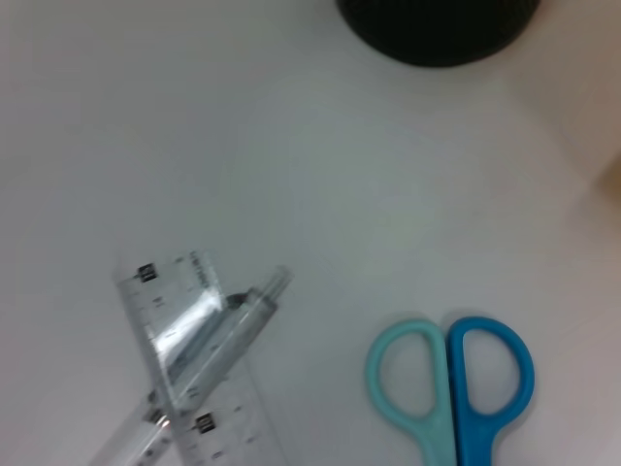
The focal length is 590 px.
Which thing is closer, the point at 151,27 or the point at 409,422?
the point at 409,422

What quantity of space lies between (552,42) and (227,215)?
13.5 cm

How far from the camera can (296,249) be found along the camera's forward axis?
0.201 m

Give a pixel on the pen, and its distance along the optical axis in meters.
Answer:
[238,326], 0.191 meters

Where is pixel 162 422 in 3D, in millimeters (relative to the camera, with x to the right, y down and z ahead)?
(-48, 58, 183)

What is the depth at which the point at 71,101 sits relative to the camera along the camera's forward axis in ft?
0.699

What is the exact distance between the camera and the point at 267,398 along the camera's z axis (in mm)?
188

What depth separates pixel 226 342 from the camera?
18.9 cm

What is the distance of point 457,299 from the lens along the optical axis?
19.7 cm

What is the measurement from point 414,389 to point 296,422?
0.039 metres

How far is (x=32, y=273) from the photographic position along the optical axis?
0.199 metres

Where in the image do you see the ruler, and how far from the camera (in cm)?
[174,320], 19.2 cm

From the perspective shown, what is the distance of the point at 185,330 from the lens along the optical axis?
0.191m

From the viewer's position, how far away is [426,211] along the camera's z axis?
0.204m

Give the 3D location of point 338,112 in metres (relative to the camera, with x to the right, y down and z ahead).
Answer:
(0.008, -0.044, 0.213)

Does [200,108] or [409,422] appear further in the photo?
[200,108]

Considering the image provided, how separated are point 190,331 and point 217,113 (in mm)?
79

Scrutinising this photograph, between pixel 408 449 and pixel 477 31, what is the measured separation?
0.142 m

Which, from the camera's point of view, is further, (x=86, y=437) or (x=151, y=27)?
(x=151, y=27)
